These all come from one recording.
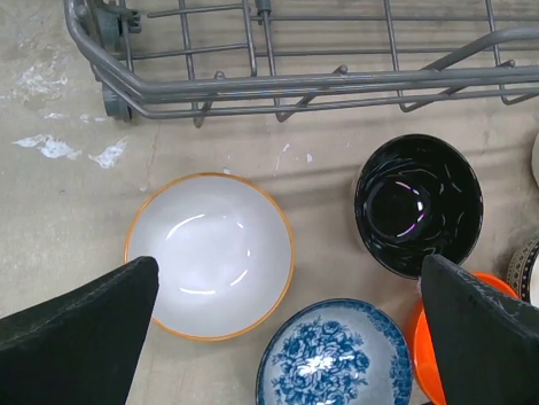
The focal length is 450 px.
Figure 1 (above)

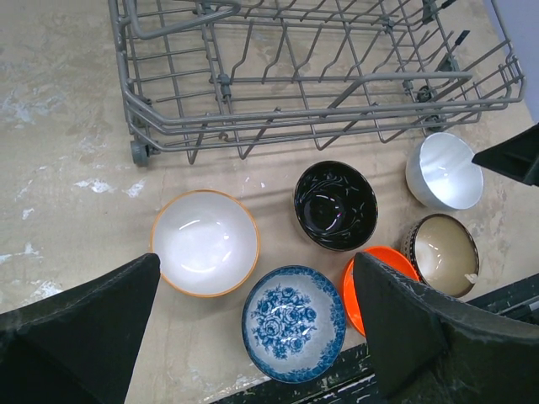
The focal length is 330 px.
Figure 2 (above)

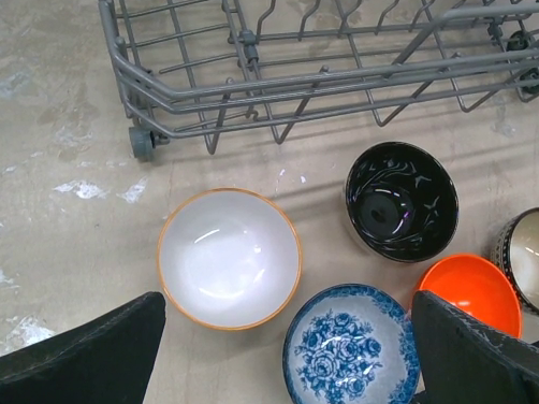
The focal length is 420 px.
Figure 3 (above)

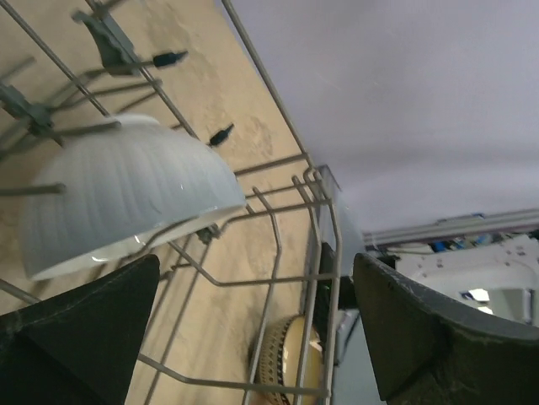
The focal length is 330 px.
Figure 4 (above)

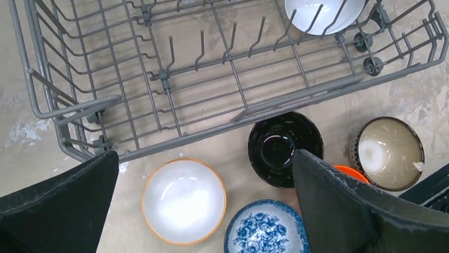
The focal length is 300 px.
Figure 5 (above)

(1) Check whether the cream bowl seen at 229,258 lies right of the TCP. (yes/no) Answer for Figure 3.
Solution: no
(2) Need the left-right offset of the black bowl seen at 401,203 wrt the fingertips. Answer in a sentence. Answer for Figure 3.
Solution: The horizontal offset in the image from the tool tip to the black bowl seen at 401,203 is 4 inches right.
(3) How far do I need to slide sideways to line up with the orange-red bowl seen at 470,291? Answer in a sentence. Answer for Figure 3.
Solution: With respect to the gripper tips, the lateral displacement of the orange-red bowl seen at 470,291 is 7 inches right.
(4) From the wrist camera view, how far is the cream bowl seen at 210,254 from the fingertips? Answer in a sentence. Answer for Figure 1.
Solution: The gap between the jaw tips and the cream bowl seen at 210,254 is about 8 inches.
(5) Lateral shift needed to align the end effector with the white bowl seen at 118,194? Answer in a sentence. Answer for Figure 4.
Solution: The lateral shift required before the jaws line up with the white bowl seen at 118,194 is 2 inches left.
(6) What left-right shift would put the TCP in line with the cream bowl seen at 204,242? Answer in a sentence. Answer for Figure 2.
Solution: Lining my fingers up with the cream bowl seen at 204,242 takes a sideways move of 3 inches left.
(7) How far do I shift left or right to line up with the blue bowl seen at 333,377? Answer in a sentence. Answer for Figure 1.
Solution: The lateral offset of the blue bowl seen at 333,377 from the gripper fingertips is 1 inch right.
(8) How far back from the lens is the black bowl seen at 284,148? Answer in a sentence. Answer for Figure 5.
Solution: Relative to the camera, the black bowl seen at 284,148 sits at a depth of 18 inches.
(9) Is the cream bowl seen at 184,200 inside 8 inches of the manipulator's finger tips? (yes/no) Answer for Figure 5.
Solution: no
